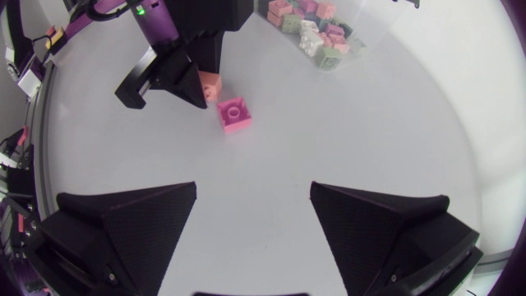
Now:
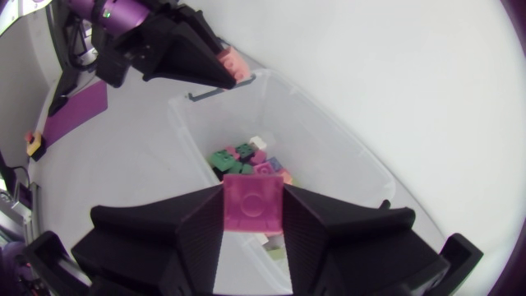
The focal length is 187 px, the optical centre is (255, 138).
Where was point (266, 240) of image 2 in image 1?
[322, 41]
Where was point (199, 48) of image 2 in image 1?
moved
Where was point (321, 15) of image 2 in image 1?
out of view
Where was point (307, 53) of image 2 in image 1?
out of view
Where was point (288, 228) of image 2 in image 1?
on the gripper
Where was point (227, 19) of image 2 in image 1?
out of view
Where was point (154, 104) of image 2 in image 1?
out of view
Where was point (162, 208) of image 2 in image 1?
on the gripper
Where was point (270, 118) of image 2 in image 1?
out of view
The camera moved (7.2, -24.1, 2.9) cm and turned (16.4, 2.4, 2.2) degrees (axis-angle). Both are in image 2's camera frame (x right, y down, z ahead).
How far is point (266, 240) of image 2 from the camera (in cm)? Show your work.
Same point in image 1: (322, 41)
Lens distortion: too large to triangulate
Depth by eye ~ 26.4 cm
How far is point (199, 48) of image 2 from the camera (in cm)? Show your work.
Same point in image 1: it moved, so can't triangulate
Depth by eye ~ 12.8 cm
